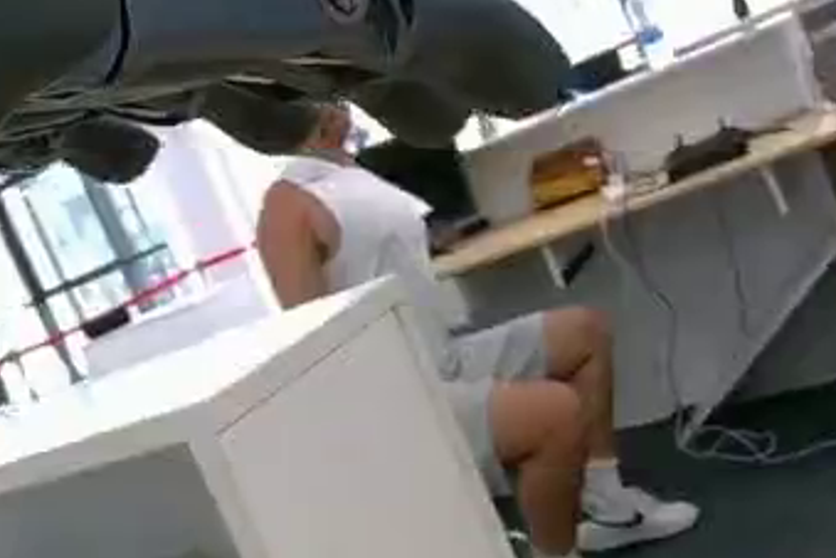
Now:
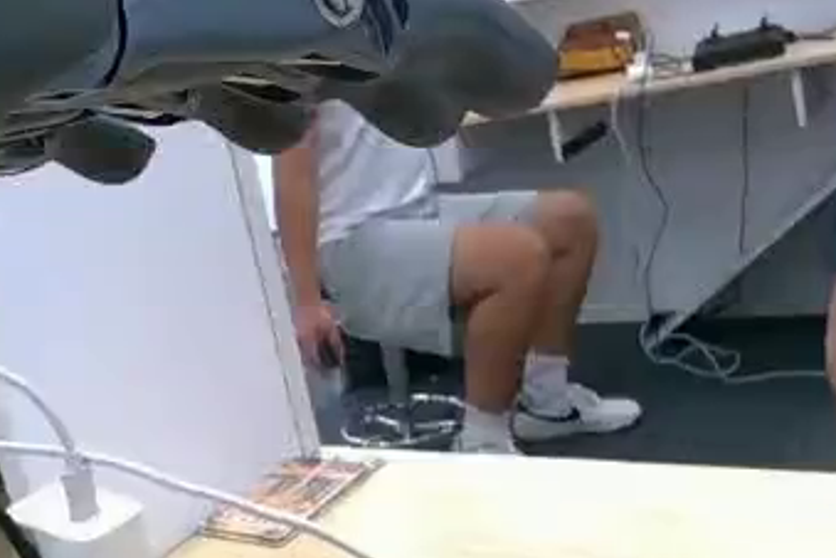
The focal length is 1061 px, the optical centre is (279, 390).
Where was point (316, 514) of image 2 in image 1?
out of view
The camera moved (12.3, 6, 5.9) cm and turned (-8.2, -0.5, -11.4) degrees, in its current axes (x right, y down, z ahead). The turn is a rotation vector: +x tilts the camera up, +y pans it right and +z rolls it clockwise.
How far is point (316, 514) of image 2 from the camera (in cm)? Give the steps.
Same point in image 1: out of view, so can't triangulate
Depth ≈ 51.2 cm
